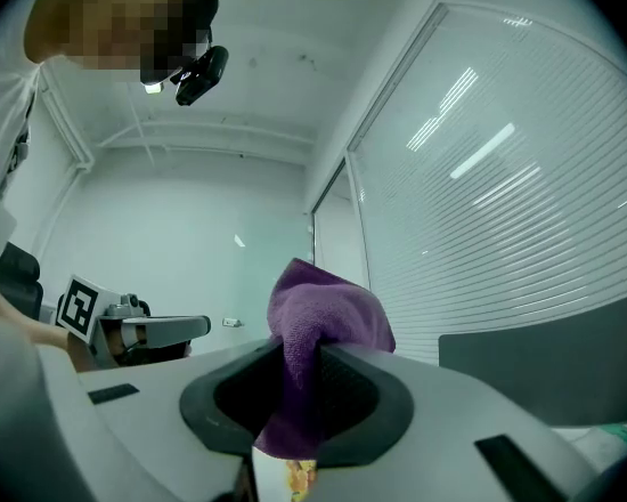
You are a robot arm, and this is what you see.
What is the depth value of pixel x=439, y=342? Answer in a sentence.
Pixel x=439, y=342 appears at a camera distance of 0.44 m.

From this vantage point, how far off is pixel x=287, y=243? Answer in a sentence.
The camera sees pixel x=287, y=243 at a depth of 1.94 m.

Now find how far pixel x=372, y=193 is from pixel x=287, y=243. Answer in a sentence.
The distance of pixel x=287, y=243 from pixel x=372, y=193 is about 1.17 m.

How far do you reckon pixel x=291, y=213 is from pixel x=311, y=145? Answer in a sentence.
As the crow flies, pixel x=291, y=213 to pixel x=311, y=145 is 1.18 m.

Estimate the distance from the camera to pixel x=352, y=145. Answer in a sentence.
From the look of it, pixel x=352, y=145 is 1.27 m from the camera.

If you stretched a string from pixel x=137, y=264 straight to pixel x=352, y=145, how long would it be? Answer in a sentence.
The segment joining pixel x=137, y=264 and pixel x=352, y=145 has a length of 2.48 m.

